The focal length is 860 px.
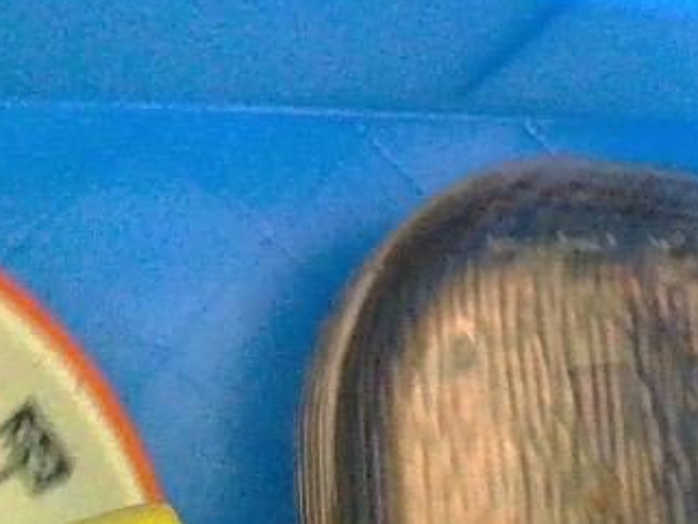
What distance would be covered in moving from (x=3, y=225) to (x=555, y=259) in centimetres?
11.4

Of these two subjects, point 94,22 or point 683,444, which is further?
point 683,444

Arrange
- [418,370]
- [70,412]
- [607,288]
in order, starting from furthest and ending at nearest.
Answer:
1. [607,288]
2. [418,370]
3. [70,412]

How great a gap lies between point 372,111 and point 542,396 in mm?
79

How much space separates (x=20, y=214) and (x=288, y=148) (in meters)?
0.06

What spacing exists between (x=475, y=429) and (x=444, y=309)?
2.7 centimetres

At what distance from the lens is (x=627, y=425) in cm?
19.5

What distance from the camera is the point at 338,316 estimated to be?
16.6cm

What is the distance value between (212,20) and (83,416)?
0.239 ft

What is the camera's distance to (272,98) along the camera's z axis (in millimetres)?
196

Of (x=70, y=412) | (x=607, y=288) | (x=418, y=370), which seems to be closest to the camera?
(x=70, y=412)

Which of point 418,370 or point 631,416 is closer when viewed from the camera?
point 418,370

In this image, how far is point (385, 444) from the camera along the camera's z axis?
166 millimetres

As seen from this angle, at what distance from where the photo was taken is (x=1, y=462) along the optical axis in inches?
5.65

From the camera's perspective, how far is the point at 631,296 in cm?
19.6

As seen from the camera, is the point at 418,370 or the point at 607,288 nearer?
the point at 418,370

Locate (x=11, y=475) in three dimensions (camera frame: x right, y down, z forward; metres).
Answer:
(-0.052, 0.033, 0.143)

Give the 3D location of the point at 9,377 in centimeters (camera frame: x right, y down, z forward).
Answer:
(-5.2, 1.8, 14.2)

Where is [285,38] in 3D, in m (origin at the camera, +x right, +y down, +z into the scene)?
(-0.012, -0.044, 0.169)

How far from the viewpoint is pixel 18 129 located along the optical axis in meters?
0.18

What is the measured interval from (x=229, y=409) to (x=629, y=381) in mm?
91

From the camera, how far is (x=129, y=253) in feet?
0.61

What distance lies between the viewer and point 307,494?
0.521ft
